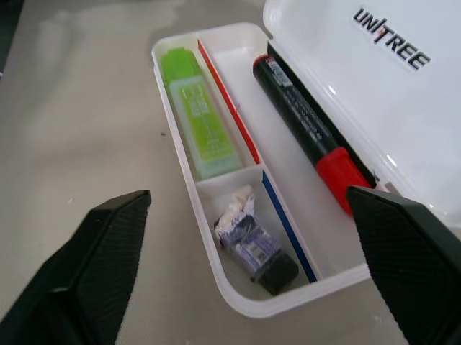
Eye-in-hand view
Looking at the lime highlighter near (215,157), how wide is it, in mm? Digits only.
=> 22
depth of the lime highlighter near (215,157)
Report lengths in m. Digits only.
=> 0.15
